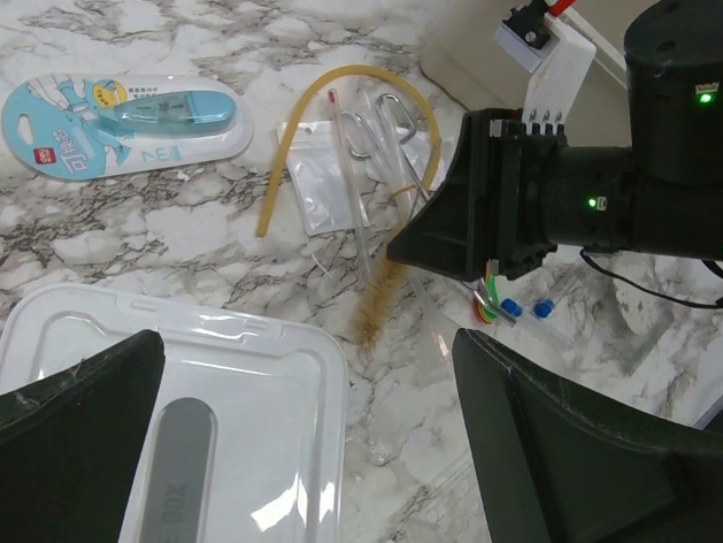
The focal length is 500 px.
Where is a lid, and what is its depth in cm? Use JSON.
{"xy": [239, 467], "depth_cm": 30.6}
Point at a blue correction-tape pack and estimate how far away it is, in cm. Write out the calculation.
Pixel: (91, 125)
Endpoints: (4, 127), (253, 127)
Size in pixels = 253 - 4 = 249 px
Actual size ≈ 16.8 cm
Distance = focal length · actual size / size in pixels = 500 · 16.8 / 249 = 33.7 cm
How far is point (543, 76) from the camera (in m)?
0.272
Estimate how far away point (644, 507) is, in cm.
6.2
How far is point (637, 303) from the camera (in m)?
0.510
